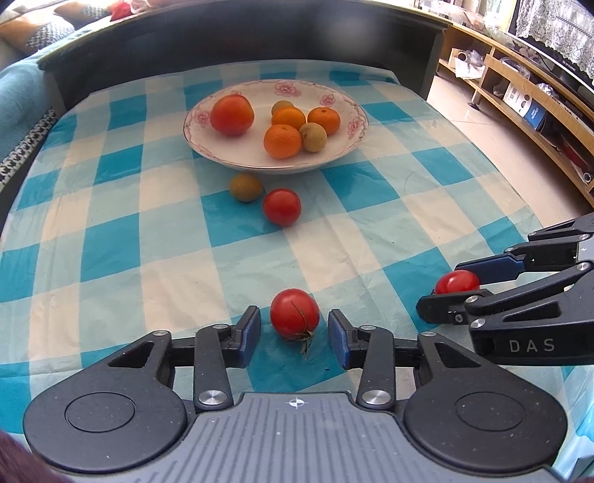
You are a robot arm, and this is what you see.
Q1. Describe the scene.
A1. A table with a blue and white checked cloth holds a flowered plate of red, orange and tan round fruits. A few more fruits lie on the cloth, including a red tomato between the jaws of the near gripper. A second dark gripper at the right holds another small red fruit, and wooden shelves stand in the background.

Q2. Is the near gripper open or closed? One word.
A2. Open

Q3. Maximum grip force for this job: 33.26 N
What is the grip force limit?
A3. 33.26 N

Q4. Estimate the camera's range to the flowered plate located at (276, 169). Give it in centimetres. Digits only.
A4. 19.9

